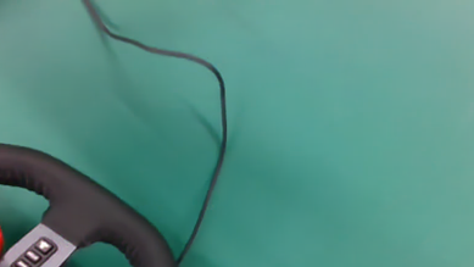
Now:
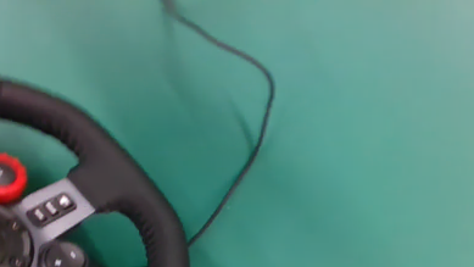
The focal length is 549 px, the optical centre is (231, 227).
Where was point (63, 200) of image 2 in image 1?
[43, 245]
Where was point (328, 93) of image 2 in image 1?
[279, 70]
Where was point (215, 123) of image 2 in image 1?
[177, 130]
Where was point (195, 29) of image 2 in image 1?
[133, 44]
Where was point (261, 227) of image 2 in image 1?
[249, 218]
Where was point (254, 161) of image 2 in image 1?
[224, 156]
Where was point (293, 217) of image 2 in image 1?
[277, 201]
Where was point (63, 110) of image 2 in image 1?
[22, 158]
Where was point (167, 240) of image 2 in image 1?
[152, 257]
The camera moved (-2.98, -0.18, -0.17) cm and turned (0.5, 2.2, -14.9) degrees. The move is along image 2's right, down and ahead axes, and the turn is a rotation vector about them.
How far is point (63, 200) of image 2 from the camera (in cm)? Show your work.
Same point in image 1: (43, 245)
Lens distortion: small
Corrected for the turn = (43, 245) rotated by (-0.5, -2.2, 14.9) degrees = (20, 198)
Parallax in x = 20 - 63 = -43 px
Pixels from centre = 20 - 231 = -211 px
Depth = (focal length × move right - pixels from centre × move ahead) / parallax = (549 × (-2.98) - (-211) × (-0.17)) / (-43) = (-1636.02 - 35.87) / (-43) = -1671.89 / (-43) = 38.9 cm
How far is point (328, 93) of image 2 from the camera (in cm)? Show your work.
Same point in image 1: (279, 70)
Lens distortion: small
Corrected for the turn = (279, 70) rotated by (-0.5, -2.2, 14.9) degrees = (296, 91)
Parallax in x = 296 - 328 = -32 px
Pixels from centre = 296 - 231 = 65 px
Depth = (focal length × move right - pixels from centre × move ahead) / parallax = (549 × (-2.98) - 65 × (-0.17)) / (-32) = (-1636.02 - (-11.05)) / (-32) = -1624.97 / (-32) = 50.8 cm
